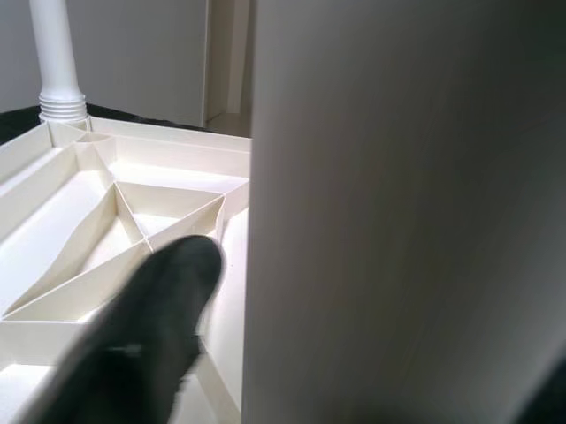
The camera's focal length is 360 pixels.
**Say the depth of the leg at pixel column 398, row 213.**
Around 5.3 cm.

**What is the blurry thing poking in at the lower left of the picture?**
A black gripper finger

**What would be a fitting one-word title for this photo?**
Assembly

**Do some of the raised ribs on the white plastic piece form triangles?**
Yes, some of the ribs meet to form triangles.

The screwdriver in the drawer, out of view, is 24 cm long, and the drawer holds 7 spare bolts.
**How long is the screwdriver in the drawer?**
The screwdriver is 24 cm long.

